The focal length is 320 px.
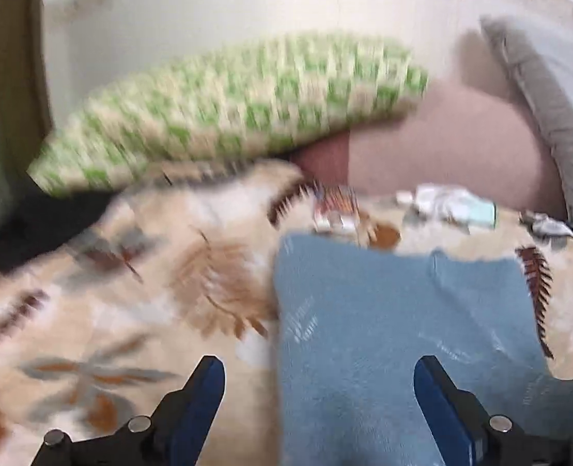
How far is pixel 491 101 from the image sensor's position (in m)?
0.521

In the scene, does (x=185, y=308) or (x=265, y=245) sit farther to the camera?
(x=265, y=245)

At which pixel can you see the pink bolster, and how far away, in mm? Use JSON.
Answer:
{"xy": [452, 145], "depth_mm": 489}

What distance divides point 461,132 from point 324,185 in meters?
0.270

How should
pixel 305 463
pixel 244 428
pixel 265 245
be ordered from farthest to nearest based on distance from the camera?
pixel 265 245 → pixel 244 428 → pixel 305 463

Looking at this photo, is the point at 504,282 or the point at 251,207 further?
the point at 251,207

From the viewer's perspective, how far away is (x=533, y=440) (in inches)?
2.02

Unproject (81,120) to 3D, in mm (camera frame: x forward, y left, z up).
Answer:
(420, 338, 196)

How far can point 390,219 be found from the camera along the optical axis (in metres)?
0.463

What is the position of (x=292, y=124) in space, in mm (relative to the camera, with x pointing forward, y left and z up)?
(454, -7, 162)

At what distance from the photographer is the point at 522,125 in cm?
47.8

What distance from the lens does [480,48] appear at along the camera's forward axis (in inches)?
23.99

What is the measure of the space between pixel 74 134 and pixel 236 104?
10.68 inches

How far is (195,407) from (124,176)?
466mm

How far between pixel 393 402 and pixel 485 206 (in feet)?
1.403

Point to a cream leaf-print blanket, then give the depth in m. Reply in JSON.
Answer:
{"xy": [122, 315], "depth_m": 0.297}

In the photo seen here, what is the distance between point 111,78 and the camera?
820 mm

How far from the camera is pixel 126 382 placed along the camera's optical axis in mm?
231

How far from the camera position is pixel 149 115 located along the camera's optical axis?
0.423m
